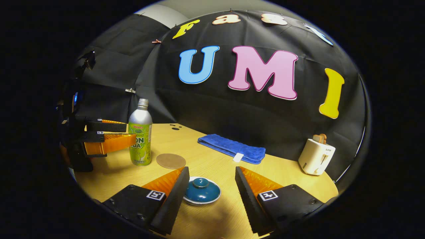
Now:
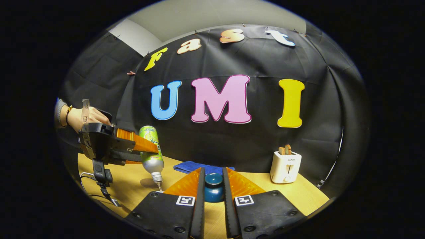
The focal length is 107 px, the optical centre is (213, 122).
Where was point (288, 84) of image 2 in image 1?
[332, 74]
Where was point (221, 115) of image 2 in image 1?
[264, 86]
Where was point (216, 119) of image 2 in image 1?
[259, 89]
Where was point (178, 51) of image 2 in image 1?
[213, 22]
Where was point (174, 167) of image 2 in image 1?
[199, 140]
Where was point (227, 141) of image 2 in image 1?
[266, 117]
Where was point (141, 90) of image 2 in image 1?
[168, 55]
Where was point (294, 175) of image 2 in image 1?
[323, 168]
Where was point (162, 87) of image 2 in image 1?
[194, 51]
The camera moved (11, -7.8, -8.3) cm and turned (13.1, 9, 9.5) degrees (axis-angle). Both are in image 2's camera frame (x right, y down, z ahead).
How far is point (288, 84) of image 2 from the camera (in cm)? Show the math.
Same point in image 1: (332, 74)
Lens distortion: too large to triangulate
Estimated depth ≈ 44.6 cm
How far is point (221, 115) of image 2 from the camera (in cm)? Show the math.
Same point in image 1: (264, 86)
Lens distortion: too large to triangulate
Estimated depth ≈ 63.1 cm
